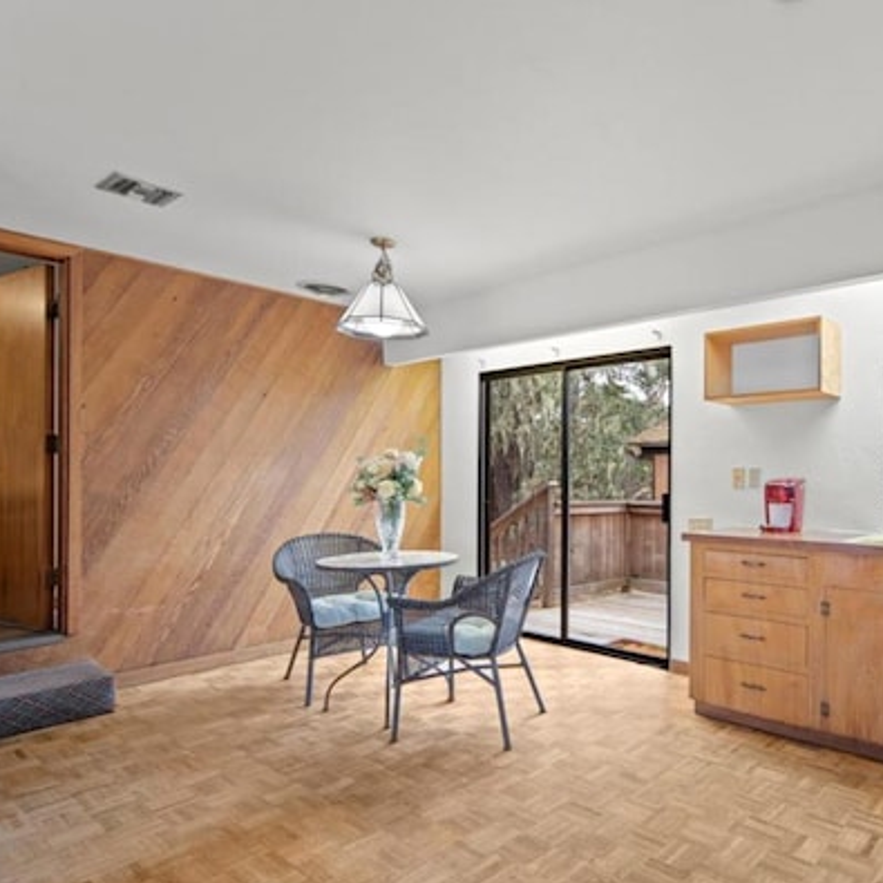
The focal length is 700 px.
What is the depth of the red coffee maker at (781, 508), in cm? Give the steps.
Edges: (785, 477), (785, 532)
Real size ≈ 28.3 cm
Apparent size = 532 − 477 = 55 px
Depth = focal length × real size ÷ apparent size = 700 × 28.3 ÷ 55 = 360.2 cm
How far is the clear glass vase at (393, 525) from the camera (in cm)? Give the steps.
Edges: (391, 500), (391, 557)
Real size ≈ 31.0 cm
Apparent size = 557 − 500 = 57 px
Depth = focal length × real size ÷ apparent size = 700 × 31.0 ÷ 57 = 380.7 cm
